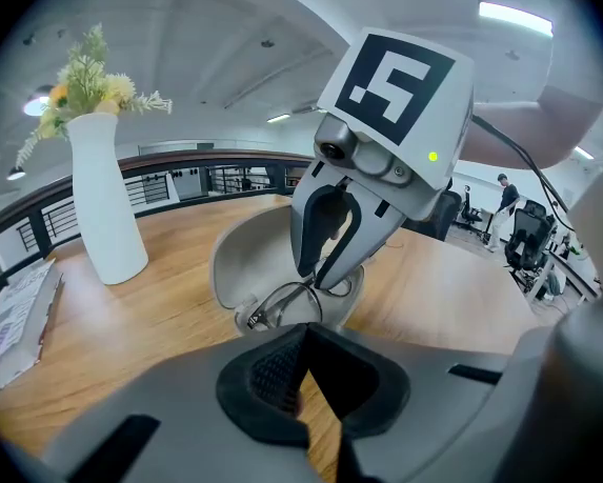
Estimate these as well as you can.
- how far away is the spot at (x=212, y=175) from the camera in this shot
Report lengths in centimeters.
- Somewhere near 552.0 cm.
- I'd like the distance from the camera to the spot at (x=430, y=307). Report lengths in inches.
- I'd estimate 6.8 in.
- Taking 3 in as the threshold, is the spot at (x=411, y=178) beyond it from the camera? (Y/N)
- Y.
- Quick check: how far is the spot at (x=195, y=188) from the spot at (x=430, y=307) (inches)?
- approx 321.6 in
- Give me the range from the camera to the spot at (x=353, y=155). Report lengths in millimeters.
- Looks like 109 mm.
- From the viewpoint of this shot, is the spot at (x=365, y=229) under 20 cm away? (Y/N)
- Y.
